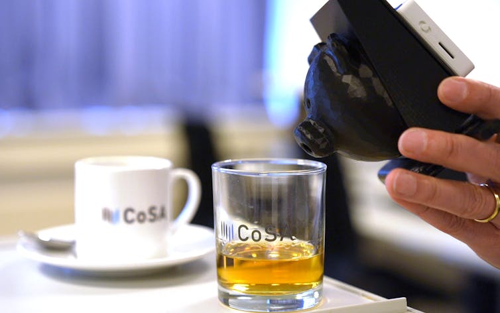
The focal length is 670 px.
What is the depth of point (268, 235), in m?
0.604
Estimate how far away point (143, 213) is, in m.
0.778
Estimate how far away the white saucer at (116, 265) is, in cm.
79.2
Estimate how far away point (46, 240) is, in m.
0.851
